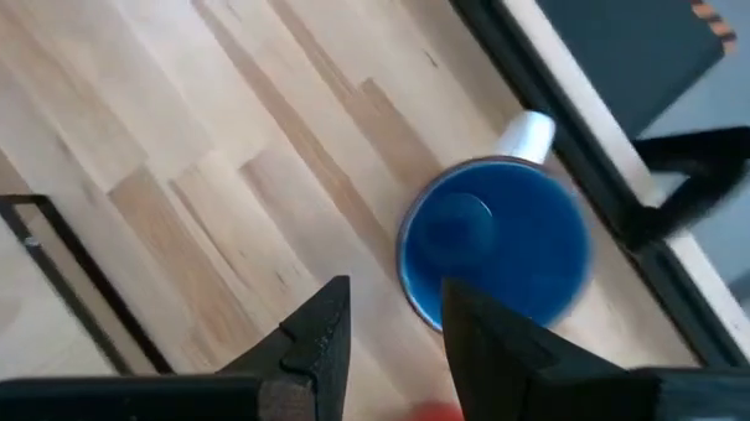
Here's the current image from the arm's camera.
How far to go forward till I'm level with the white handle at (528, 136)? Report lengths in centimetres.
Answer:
10 centimetres
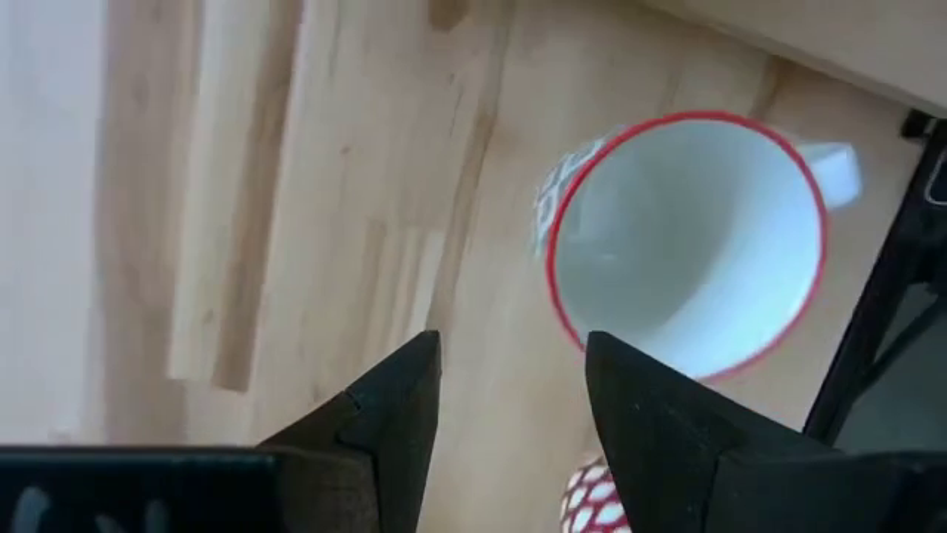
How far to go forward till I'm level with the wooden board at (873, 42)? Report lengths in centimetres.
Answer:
11 centimetres
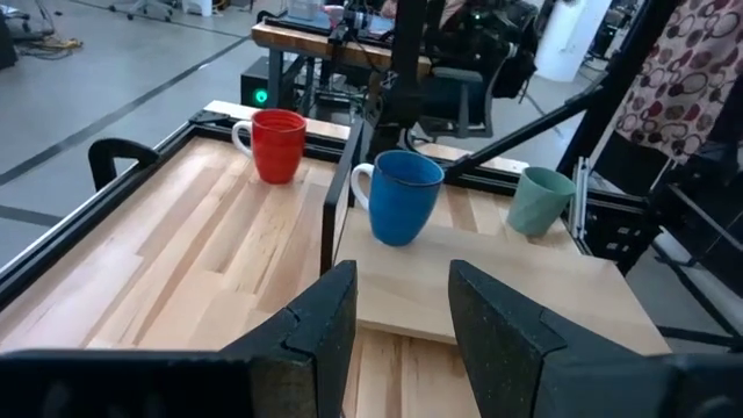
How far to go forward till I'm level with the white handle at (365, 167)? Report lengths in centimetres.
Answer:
39 centimetres
